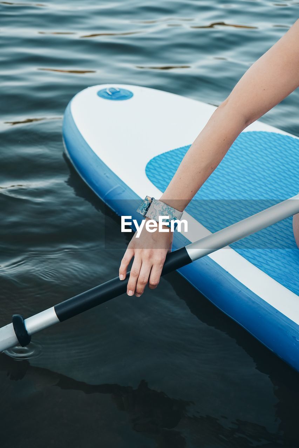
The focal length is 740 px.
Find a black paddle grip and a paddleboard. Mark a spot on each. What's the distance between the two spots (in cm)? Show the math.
Black paddle grip: at (113, 289), depth ~ 130.6 cm
Paddleboard: at (235, 191), depth ~ 180.1 cm
Gap across the image ~ 33.2 cm
Depth gap = 180.1 - 130.6 = 49.5 cm
Distance = sqrt(gap across the image**2 + depth gap**2) = sqrt(33.2**2 + 49.5**2) = 59.6 cm
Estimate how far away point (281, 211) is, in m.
1.28
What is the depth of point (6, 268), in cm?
172.5
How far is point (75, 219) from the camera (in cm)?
195.0
